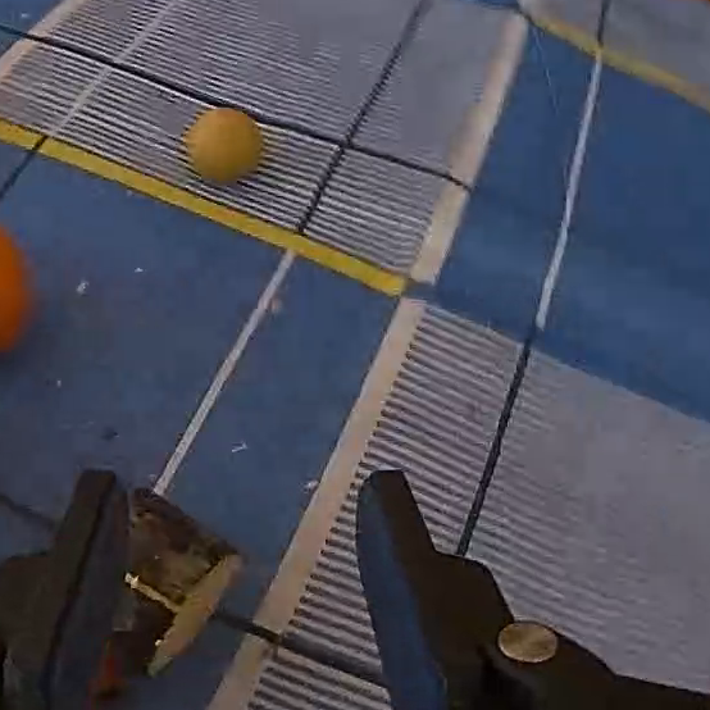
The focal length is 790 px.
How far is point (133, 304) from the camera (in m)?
0.22
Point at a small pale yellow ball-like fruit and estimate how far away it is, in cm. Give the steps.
Position in the image: (226, 146)
Edge pixels: (185, 145), (263, 145)
Size in the image = 263 - 185 = 78 px
Physical size ~ 2.5 cm
Depth = focal length * physical size / size in the image = 790 * 2.5 / 78 = 25.3 cm
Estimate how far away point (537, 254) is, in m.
0.24
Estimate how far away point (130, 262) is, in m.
0.23
